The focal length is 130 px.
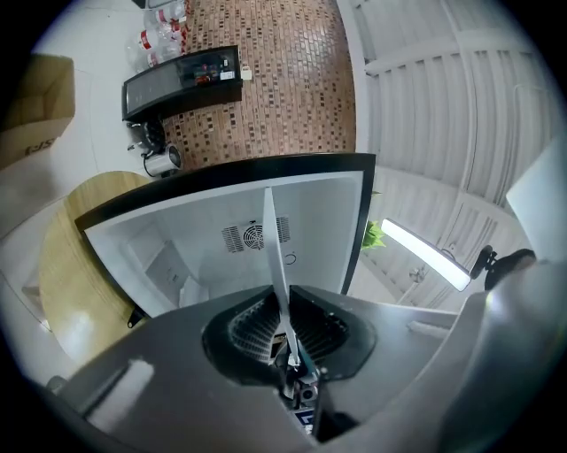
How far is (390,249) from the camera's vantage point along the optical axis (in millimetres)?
1662

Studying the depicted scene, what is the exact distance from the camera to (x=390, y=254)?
5.501 feet

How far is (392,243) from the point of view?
1.606m

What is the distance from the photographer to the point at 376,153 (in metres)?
1.468

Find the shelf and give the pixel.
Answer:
(275, 257)

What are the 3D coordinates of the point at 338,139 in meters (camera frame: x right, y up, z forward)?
(0.577, 0.945, 1.237)

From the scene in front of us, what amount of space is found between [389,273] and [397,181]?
1.388 metres

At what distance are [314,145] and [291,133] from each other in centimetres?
27.7

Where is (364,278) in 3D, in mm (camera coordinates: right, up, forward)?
(1508, -988, 2239)

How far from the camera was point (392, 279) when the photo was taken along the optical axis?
169.2 cm

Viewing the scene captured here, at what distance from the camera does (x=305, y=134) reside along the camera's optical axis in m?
1.144

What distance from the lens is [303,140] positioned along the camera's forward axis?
3.847 ft

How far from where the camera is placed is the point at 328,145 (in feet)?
4.110
